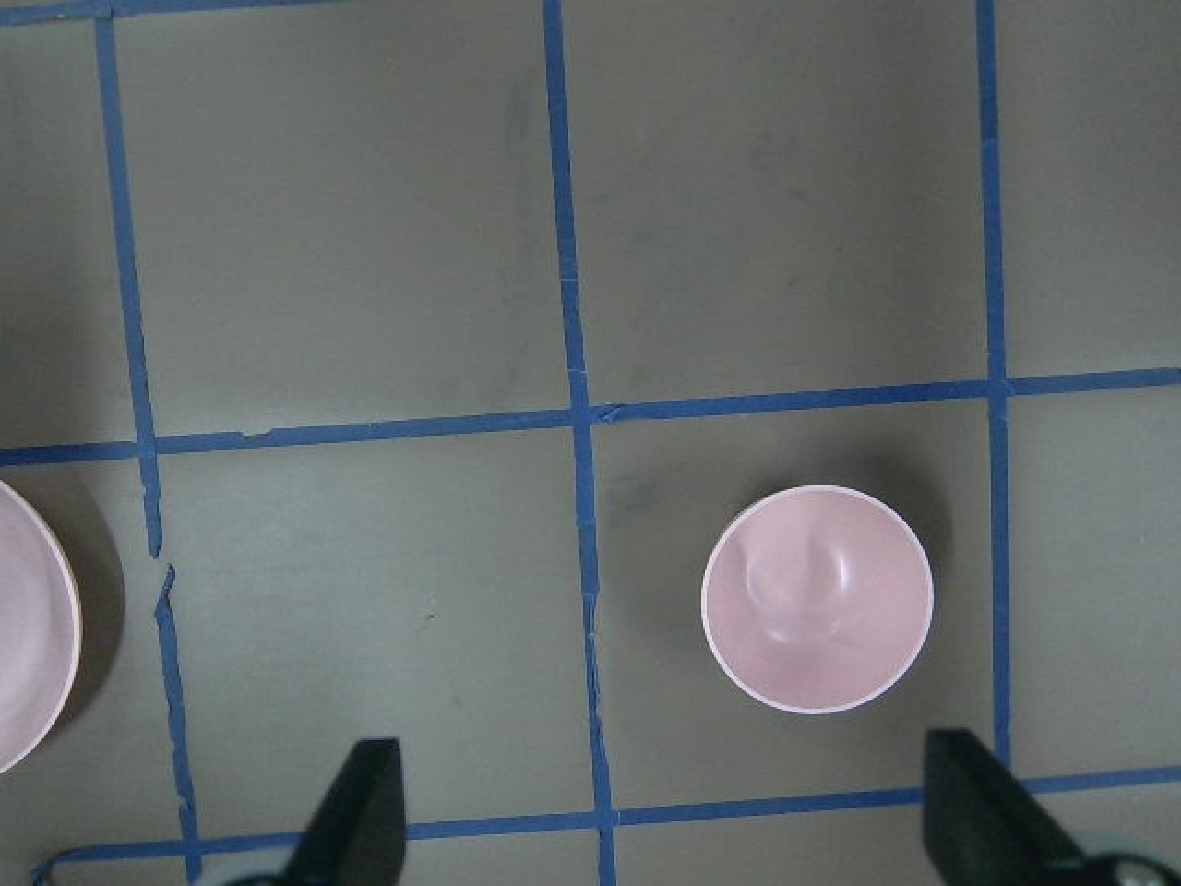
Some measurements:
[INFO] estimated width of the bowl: 117 millimeters.
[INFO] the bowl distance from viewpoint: 480 millimeters.
